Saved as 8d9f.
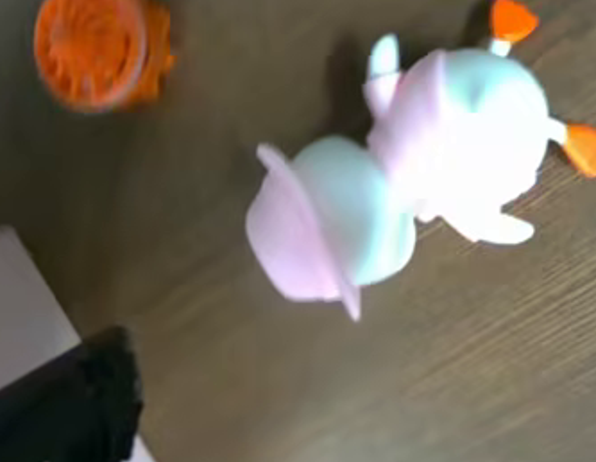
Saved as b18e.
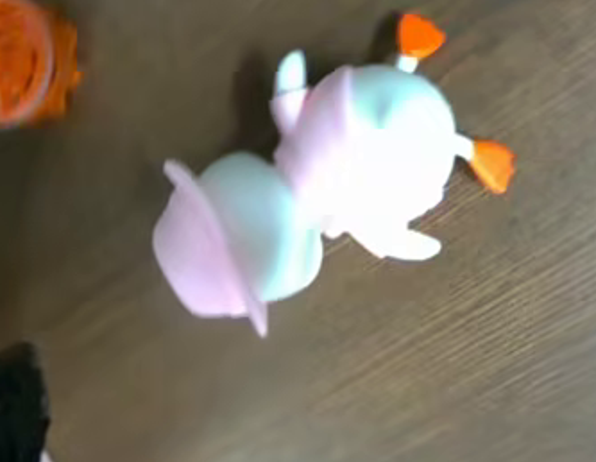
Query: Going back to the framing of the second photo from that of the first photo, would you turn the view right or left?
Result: right
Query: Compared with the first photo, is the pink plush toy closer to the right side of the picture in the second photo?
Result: no
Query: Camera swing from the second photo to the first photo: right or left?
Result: left
